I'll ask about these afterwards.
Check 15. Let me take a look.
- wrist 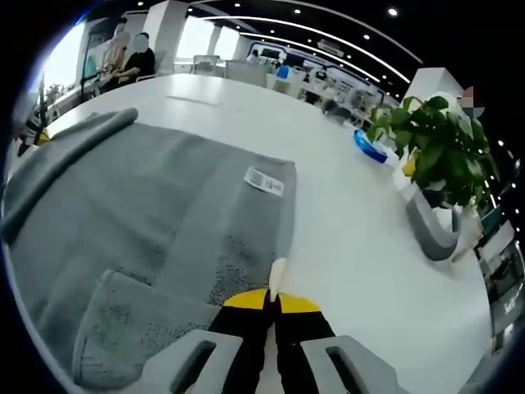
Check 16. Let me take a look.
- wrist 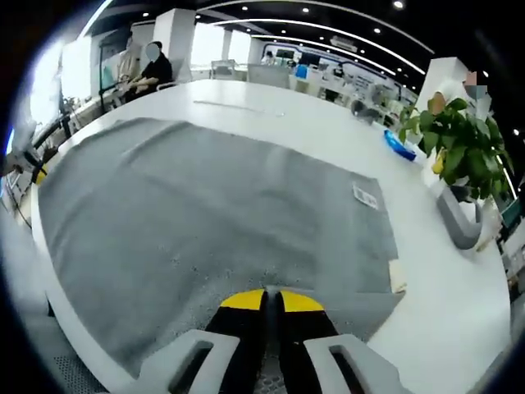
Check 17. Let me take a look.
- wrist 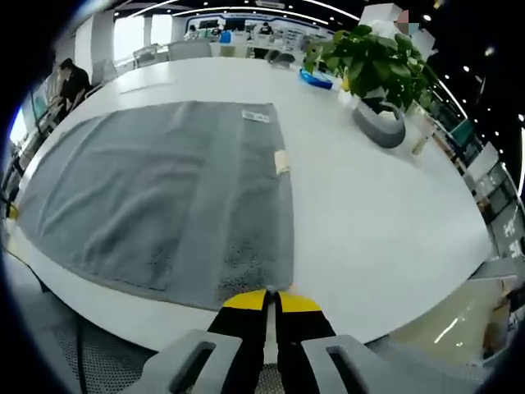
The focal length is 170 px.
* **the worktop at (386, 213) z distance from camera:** 7.9 in.
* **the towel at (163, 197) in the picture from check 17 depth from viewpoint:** 6.1 in.
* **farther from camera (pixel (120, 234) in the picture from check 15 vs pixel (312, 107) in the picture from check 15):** Pixel (312, 107) in the picture from check 15.
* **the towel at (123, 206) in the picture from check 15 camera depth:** 4.9 in.
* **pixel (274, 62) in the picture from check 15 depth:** 143.8 in.
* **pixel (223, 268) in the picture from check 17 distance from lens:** 5.1 in.
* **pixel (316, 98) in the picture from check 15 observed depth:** 155.2 in.
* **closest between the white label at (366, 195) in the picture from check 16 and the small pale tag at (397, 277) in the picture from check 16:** The small pale tag.
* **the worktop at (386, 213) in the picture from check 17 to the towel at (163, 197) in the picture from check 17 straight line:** 10.8 in.
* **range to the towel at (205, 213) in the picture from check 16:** 6.4 in.
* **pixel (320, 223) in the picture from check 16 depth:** 7.1 in.
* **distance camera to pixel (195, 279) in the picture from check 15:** 4.2 in.
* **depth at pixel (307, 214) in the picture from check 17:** 6.9 in.
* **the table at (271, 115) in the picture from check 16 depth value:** 16.0 in.
